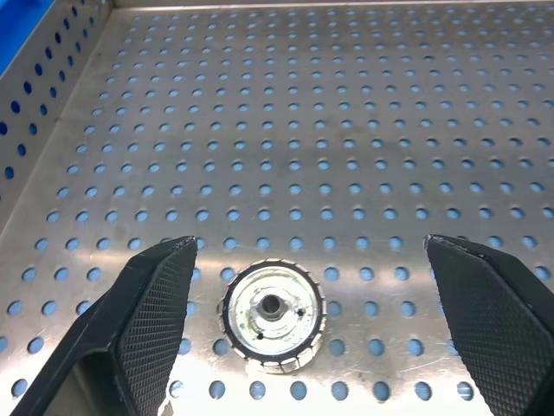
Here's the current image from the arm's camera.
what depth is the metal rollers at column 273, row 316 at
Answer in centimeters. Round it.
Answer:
17 centimeters or so.
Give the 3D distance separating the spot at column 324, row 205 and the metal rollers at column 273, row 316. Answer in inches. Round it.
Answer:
Approximately 3 inches.
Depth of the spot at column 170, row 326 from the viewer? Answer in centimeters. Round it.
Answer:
The spot at column 170, row 326 sits about 8 centimeters away.
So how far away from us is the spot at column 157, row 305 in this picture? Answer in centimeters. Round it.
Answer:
It's 7 centimeters away.
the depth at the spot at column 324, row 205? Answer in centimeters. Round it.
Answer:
22 centimeters, roughly.
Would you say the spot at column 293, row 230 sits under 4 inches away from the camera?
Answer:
nope
